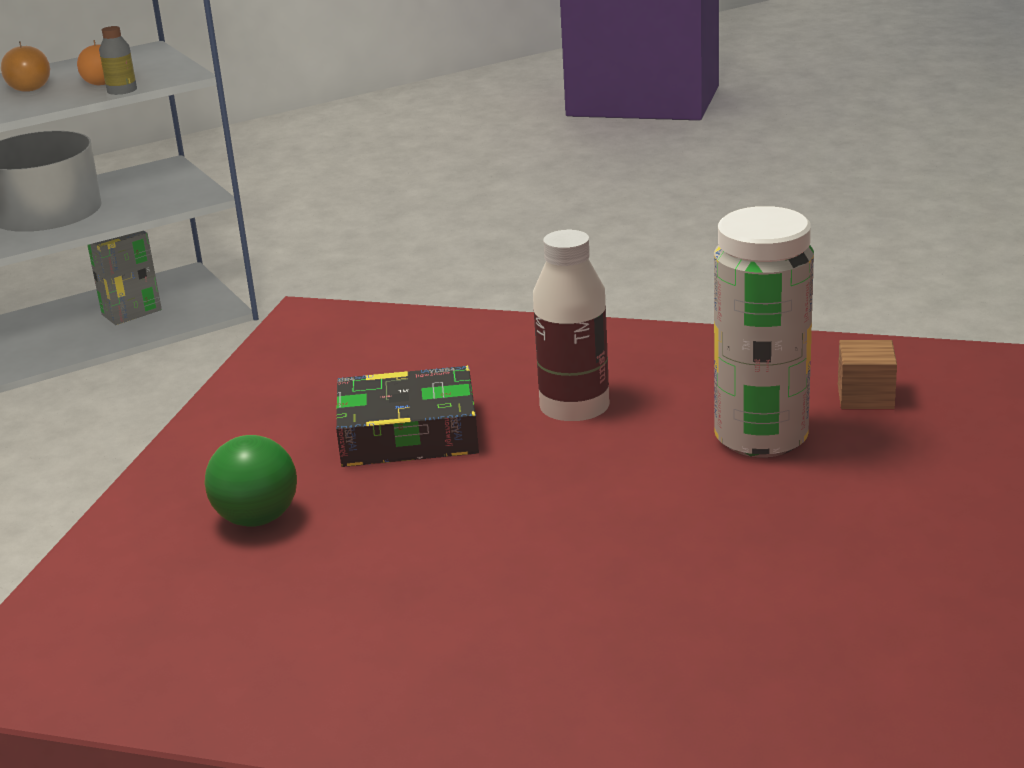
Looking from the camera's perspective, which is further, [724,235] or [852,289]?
[852,289]

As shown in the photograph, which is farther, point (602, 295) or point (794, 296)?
point (602, 295)

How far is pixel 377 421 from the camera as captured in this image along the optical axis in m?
1.028

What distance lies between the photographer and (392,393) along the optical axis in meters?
1.061

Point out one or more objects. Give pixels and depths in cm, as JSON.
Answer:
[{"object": "ball", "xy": [250, 480], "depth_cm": 94.8}, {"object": "block", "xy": [867, 374], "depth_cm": 105.0}]

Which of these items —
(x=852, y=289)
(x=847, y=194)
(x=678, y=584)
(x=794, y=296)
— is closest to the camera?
(x=678, y=584)

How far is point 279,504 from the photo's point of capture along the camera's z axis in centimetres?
96.2

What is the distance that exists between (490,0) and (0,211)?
1.819m

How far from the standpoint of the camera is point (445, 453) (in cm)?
104.1

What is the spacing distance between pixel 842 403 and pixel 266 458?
0.389m

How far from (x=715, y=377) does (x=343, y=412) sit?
0.807 ft

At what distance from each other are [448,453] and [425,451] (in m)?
0.015

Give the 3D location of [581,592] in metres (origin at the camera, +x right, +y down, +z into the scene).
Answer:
(0.040, 0.119, 0.899)

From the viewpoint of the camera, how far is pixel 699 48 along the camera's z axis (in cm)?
365.8

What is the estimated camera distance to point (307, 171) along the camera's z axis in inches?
141.94

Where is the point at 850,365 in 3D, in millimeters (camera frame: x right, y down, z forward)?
(226, -12, 1048)

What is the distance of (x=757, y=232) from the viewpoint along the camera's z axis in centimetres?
95.3

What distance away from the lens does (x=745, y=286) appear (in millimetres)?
957
